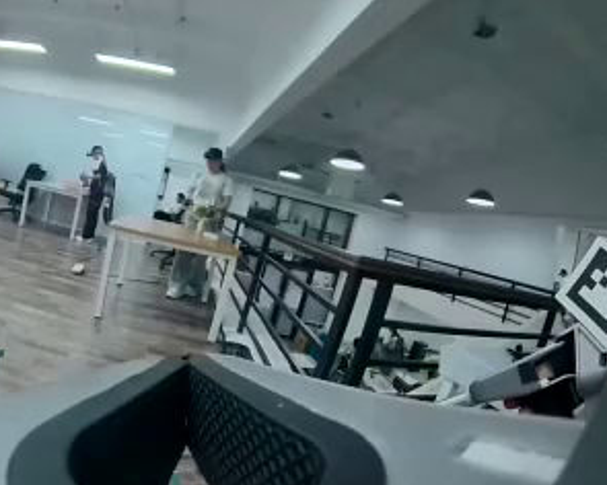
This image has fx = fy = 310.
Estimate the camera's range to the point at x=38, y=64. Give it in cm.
roughly 381.7 cm
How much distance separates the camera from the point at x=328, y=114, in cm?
roughly 579.2 cm
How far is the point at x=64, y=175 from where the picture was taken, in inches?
roughly 170.1 in
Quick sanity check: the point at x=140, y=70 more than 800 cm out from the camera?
nope
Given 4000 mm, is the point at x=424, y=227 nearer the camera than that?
nope
